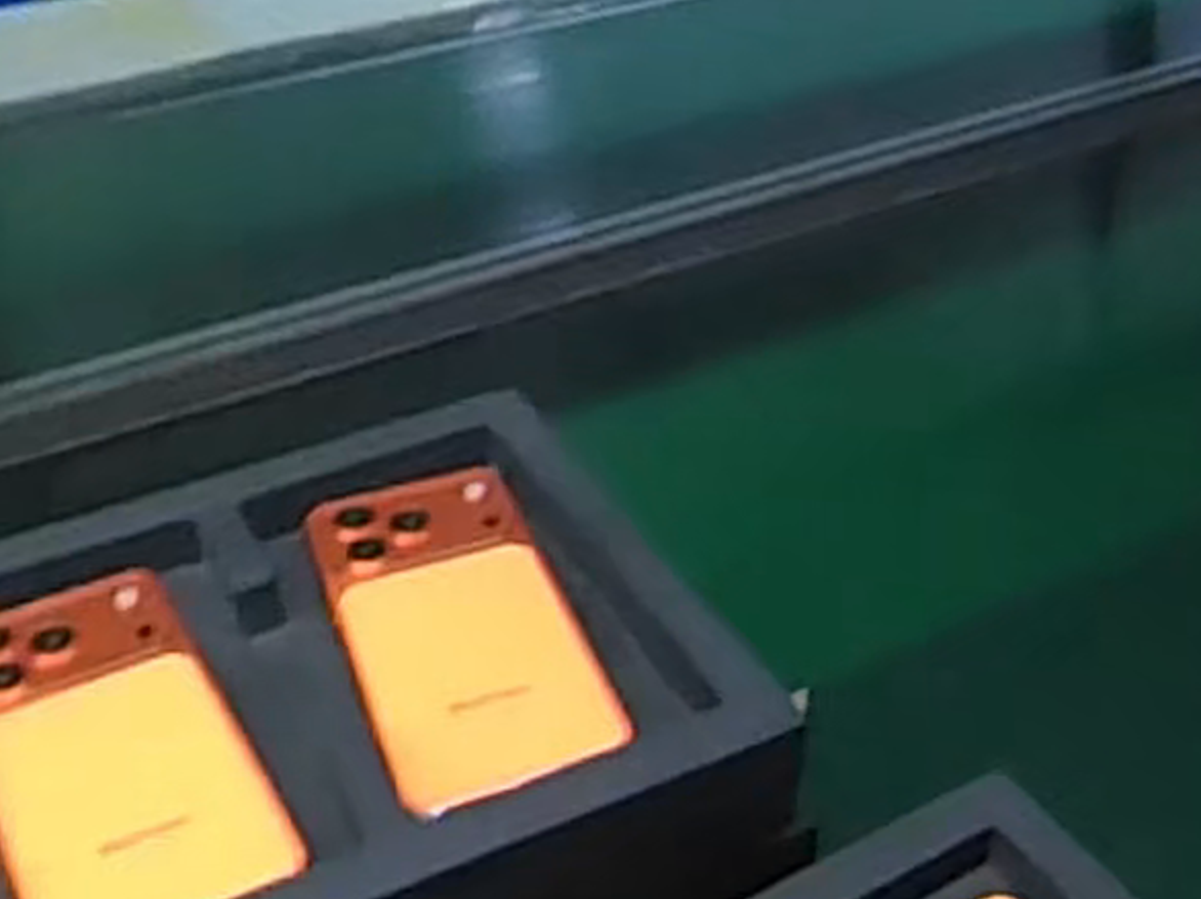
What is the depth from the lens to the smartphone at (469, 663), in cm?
54.0
